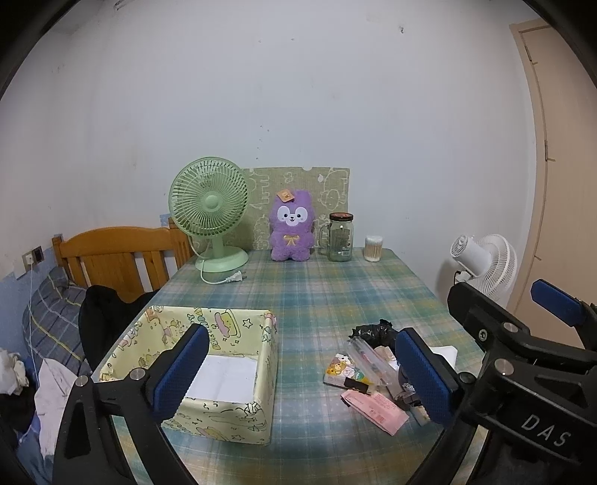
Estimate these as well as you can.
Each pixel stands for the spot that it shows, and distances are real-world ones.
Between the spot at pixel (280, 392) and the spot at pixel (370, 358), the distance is 13.1 cm.
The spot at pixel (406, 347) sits 9.7 cm from the camera.
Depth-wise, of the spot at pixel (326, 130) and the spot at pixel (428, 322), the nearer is the spot at pixel (428, 322).
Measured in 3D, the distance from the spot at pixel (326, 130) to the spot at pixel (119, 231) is 86.1 cm.
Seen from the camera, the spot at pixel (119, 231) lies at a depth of 70.4 cm.
